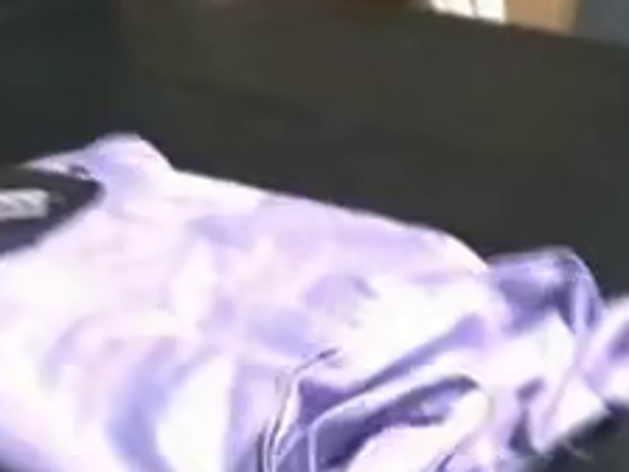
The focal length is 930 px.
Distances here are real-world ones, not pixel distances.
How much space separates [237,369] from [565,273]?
11.3 cm

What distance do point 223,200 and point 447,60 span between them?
0.287 m

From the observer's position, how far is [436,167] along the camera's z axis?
49.8 cm

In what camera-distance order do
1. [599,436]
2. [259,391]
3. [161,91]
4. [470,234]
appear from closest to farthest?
1. [259,391]
2. [599,436]
3. [470,234]
4. [161,91]

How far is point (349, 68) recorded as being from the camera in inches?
24.59

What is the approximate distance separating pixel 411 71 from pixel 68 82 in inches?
8.89

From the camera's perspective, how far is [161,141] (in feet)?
1.753

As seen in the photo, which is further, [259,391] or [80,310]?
[80,310]

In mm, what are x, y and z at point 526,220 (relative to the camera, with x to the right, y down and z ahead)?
(98, -6, 445)

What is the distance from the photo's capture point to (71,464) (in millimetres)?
250

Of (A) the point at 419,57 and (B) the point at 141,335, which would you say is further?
(A) the point at 419,57

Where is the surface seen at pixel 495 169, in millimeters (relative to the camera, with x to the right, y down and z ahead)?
(92, -32, 492)

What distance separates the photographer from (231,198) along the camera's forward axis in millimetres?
394

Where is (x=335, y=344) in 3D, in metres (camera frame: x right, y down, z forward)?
(0.006, 0.034, 0.289)

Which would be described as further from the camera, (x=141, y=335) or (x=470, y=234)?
(x=470, y=234)

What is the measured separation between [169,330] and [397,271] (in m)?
0.085

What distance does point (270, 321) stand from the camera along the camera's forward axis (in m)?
0.314

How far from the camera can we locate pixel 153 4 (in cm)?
76.9

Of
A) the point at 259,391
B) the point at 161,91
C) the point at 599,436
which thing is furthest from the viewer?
the point at 161,91

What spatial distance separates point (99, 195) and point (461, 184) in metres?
0.189

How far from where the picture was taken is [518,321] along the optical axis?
0.307 m

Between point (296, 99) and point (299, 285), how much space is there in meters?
0.266

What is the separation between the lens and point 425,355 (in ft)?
0.926
